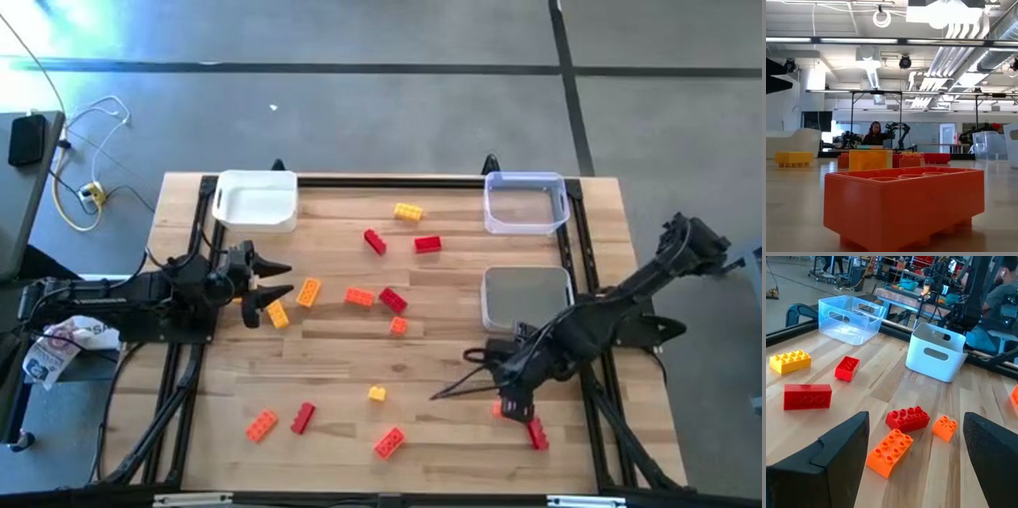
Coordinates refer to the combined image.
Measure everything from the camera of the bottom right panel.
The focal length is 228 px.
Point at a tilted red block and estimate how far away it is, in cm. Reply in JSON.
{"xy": [846, 367], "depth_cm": 42.8}
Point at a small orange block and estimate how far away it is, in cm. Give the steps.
Pixel: (944, 426)
Edge pixels: (934, 422), (954, 432)
Span in the image = √((954 - 934)² + (432 - 422)²) = 22 px
True span ≈ 3.4 cm
Depth = focal length · true span / span in the image = 228 · 3.4 / 22 = 35.2 cm
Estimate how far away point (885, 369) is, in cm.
51.2
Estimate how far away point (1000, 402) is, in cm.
53.2
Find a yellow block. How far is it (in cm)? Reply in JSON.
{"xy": [790, 361], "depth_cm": 39.5}
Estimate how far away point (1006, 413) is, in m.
0.490
